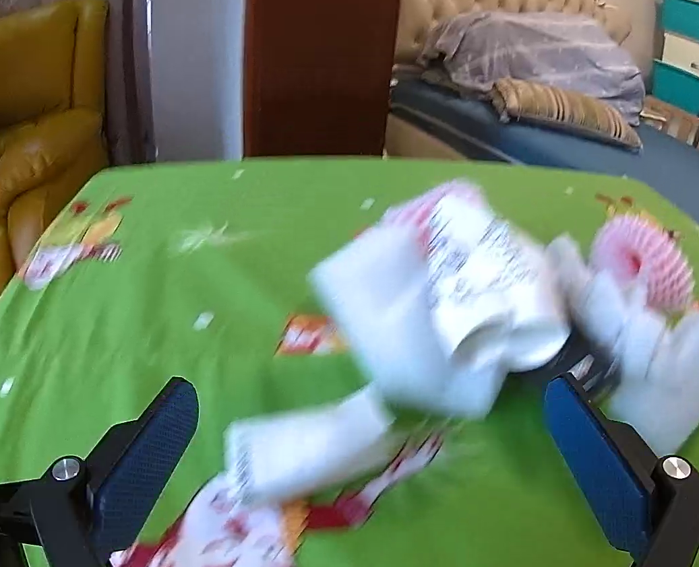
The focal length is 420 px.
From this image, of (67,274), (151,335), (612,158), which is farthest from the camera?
(612,158)

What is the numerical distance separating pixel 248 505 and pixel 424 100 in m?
1.746

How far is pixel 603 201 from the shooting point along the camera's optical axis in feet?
1.500

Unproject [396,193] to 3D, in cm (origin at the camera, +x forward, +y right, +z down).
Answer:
(42.0, 4.8, -9.2)

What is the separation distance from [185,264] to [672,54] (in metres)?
3.856

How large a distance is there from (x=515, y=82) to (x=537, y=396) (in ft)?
4.774

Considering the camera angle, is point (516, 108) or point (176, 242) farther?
point (516, 108)

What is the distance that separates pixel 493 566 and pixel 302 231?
28.4 centimetres

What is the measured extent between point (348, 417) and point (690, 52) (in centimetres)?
380.6

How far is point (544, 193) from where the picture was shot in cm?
45.5

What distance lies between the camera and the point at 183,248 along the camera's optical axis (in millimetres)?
320

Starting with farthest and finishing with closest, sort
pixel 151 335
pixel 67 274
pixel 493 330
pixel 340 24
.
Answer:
pixel 340 24 → pixel 67 274 → pixel 151 335 → pixel 493 330

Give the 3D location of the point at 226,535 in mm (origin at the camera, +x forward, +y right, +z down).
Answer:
(151, -54, 109)

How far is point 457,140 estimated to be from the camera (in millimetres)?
1482

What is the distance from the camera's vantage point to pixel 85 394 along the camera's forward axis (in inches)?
7.85

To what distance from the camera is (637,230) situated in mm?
254

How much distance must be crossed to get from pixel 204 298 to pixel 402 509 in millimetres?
185

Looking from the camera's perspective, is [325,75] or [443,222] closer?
[443,222]

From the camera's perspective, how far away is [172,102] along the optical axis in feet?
4.277

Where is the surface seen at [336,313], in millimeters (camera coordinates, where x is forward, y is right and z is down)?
(185, -6, 13)

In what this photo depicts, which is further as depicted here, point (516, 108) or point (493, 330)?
point (516, 108)

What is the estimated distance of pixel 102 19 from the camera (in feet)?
3.528

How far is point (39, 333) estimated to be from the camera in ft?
0.755
